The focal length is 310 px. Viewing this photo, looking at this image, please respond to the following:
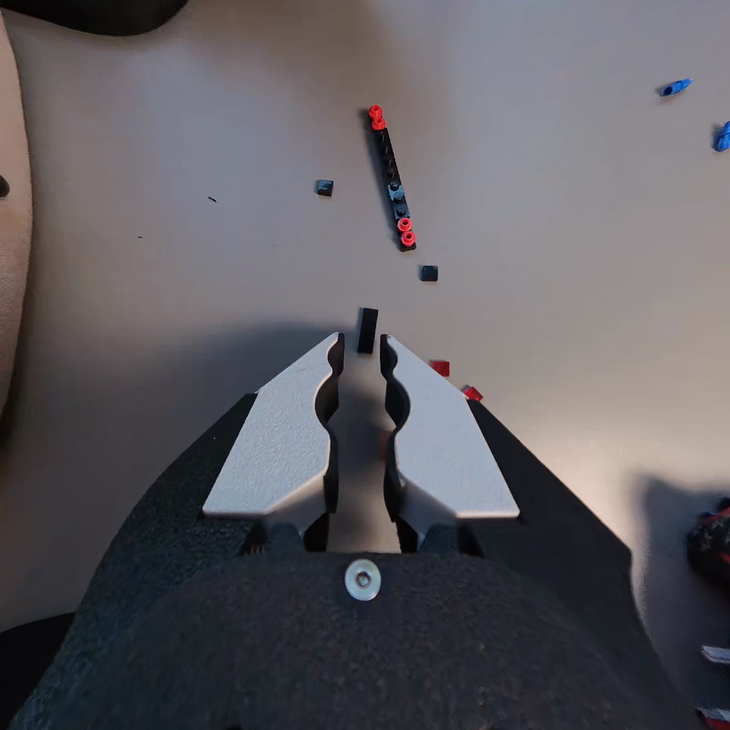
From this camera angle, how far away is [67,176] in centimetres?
18.1

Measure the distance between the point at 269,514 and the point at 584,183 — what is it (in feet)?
0.736

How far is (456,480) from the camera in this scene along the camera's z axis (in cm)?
7.0

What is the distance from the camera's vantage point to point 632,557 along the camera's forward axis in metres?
0.144

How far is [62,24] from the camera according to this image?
19.4 centimetres

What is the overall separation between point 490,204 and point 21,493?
290 mm

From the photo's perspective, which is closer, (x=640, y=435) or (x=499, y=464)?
(x=499, y=464)

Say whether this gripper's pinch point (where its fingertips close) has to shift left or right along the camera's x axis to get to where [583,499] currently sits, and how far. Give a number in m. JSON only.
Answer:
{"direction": "right", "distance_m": 0.106}

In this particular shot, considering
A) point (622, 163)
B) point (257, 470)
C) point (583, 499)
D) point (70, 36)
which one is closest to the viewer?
point (257, 470)

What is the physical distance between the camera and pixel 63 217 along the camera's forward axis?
177 mm

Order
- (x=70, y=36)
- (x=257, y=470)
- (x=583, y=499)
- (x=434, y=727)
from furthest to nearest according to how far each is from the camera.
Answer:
(x=70, y=36), (x=583, y=499), (x=257, y=470), (x=434, y=727)

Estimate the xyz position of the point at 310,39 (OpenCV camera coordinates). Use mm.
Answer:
(-34, -203, 191)

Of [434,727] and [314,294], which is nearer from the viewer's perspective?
[434,727]

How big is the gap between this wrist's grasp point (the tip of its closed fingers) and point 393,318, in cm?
2.2

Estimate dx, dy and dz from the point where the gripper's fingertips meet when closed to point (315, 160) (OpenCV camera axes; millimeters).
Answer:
(-29, -105, 26)

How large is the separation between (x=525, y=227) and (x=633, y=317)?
0.073m

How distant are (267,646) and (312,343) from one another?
0.132 metres

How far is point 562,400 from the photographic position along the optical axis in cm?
15.6

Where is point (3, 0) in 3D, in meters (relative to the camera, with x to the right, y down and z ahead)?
(-0.227, -0.230, 0.193)

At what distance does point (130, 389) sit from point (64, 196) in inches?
4.89

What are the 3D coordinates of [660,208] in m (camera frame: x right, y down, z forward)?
(0.164, -0.086, 0.169)

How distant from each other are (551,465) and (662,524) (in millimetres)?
56

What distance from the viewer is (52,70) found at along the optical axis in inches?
7.53

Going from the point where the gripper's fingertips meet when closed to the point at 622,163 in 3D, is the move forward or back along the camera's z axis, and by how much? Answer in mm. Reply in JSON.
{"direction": "forward", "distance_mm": 21}

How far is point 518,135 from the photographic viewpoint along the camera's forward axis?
17.8cm

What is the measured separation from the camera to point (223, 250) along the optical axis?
0.564 ft
